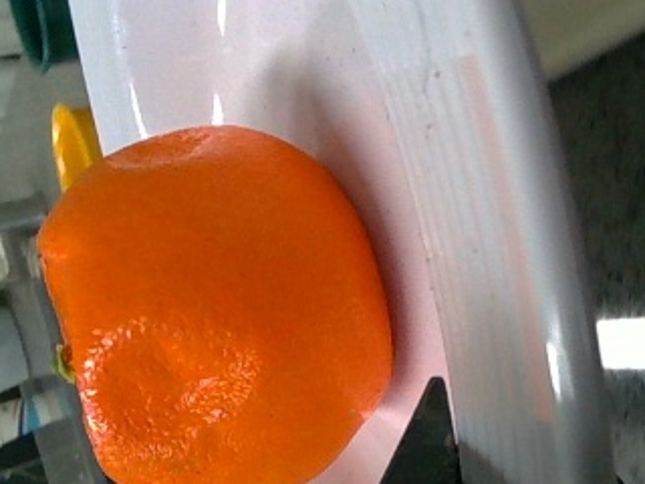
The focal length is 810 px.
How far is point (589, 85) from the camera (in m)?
0.19
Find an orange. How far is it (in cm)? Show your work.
Pixel: (210, 271)
Edge pixels: (67, 359), (377, 272)
Apparent size = √((377 − 67)² + (359 − 272)²) = 322 px
Real size ≈ 5.6 cm
Distance = focal length × real size / apparent size = 810 × 5.6 / 322 = 14.1 cm
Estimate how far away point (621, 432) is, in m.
0.22
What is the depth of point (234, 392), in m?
0.13
